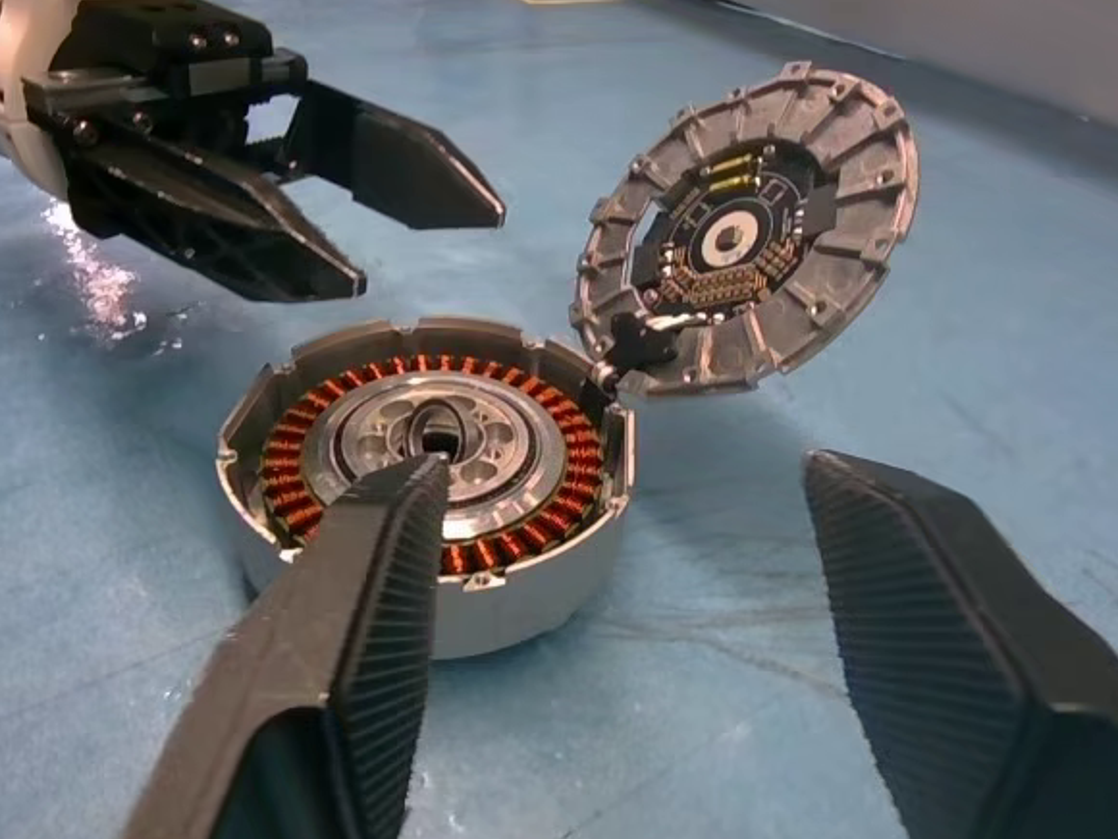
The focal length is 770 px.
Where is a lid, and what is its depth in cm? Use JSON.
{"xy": [741, 243], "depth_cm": 19.2}
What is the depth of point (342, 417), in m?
0.187
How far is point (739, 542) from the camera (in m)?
0.202
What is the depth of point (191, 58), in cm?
19.1
